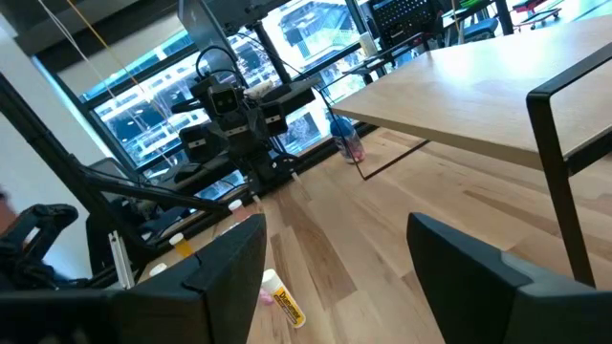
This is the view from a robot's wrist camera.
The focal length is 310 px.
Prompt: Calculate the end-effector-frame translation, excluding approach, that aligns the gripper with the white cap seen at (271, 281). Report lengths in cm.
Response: Left by 5.2 centimetres; down by 15.6 centimetres.

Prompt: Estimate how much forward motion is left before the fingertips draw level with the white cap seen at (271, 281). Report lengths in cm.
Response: 15.5 centimetres.

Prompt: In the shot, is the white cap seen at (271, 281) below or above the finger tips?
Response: Below.

